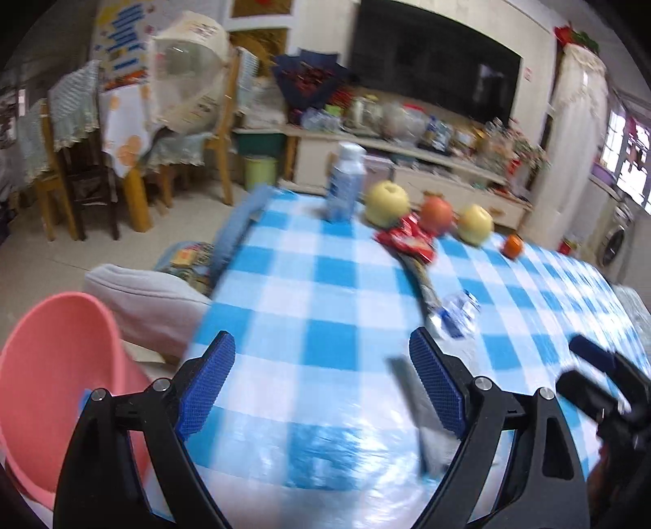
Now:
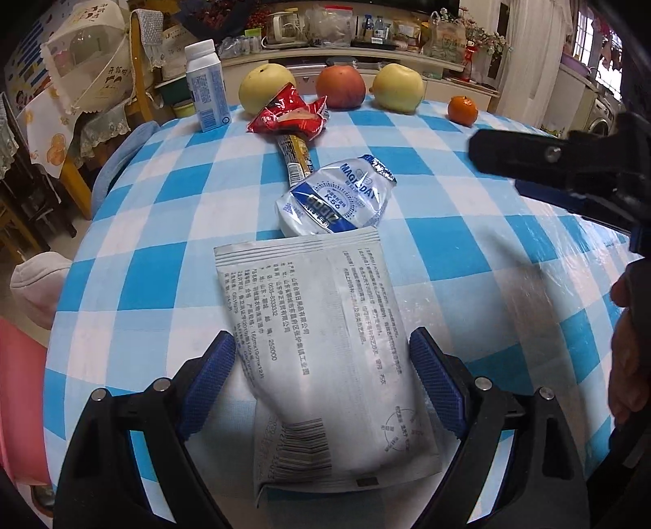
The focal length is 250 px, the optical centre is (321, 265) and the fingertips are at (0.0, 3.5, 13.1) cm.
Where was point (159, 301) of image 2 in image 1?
[344, 366]
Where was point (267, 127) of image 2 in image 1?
[394, 244]
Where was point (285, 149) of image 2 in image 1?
[414, 271]
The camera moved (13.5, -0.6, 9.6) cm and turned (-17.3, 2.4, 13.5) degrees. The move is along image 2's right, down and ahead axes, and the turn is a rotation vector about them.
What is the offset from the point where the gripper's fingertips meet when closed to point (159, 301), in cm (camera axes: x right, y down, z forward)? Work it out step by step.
In image 1: (344, 366)
Lens distortion: too large to triangulate
Depth by eye ≈ 14.3 cm
Right of the camera ≈ -11.0 cm
Down from the camera ≈ 2.4 cm
Offset = (right, down, depth) - fingertips = (-11.0, 2.4, 14.3) - (0.0, 3.5, 13.1) = (-11.0, -1.1, 1.2) cm
Between the fingers? no
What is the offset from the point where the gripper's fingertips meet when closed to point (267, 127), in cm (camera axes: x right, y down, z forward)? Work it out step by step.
In image 1: (394, 244)
Lens distortion: too large to triangulate
Depth by eye ≈ 25.1 cm
Right of the camera ≈ -6.3 cm
Down from the camera ≈ -15.9 cm
Offset = (right, down, depth) - fingertips = (-6.3, -15.9, 25.1) - (0.0, 3.5, 13.1) = (-6.3, -19.4, 12.0) cm
Between the fingers? no
